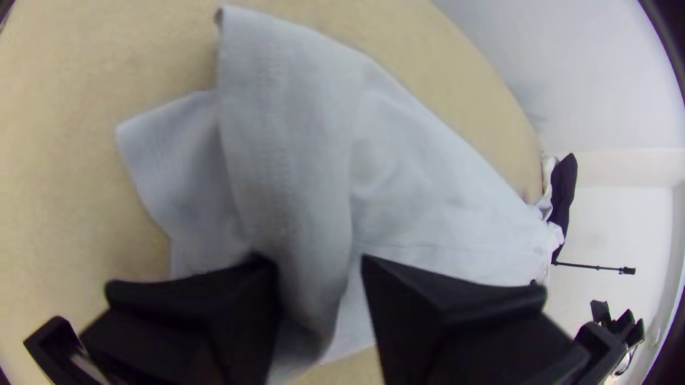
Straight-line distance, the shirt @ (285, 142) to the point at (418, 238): 11 cm.
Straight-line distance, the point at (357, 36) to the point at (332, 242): 14 cm.
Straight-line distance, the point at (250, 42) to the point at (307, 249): 9 cm.
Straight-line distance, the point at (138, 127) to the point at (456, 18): 49 cm.
